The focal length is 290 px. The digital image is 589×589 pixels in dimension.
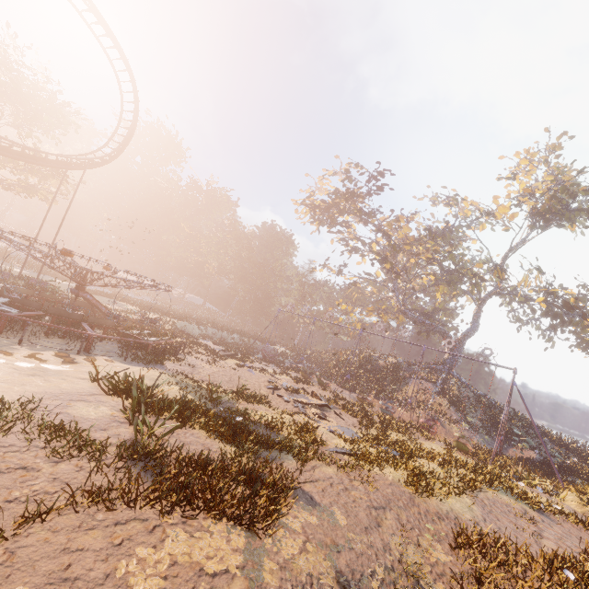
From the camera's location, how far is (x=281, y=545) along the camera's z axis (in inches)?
208

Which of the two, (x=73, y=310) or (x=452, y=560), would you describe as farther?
(x=73, y=310)

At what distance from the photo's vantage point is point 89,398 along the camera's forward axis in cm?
868

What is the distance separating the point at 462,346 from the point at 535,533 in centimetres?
2960

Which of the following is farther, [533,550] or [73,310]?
[73,310]

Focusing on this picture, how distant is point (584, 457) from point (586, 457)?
0.15 metres

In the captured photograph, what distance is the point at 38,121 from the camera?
102 feet

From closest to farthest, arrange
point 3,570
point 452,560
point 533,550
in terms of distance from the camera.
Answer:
point 3,570
point 452,560
point 533,550

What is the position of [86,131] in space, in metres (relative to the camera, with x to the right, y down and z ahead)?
(-41.54, -32.55, 58.69)

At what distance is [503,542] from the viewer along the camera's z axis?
26.0 ft

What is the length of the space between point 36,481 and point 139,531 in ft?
6.60

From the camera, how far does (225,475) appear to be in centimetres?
661

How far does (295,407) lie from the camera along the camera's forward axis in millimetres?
16500

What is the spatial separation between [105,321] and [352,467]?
15.0 metres

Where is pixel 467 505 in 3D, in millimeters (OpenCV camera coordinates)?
(5704, 6981, 9734)

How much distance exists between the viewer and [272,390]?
17.8 m

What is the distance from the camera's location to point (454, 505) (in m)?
9.30

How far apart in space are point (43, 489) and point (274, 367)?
2549 cm

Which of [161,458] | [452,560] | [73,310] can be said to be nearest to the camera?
[161,458]

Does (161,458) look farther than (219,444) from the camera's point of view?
No

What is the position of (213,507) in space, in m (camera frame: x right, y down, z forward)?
(-1.51, 3.95, 5.46)

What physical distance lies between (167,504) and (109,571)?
1379 mm

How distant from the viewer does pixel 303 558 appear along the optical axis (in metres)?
5.19
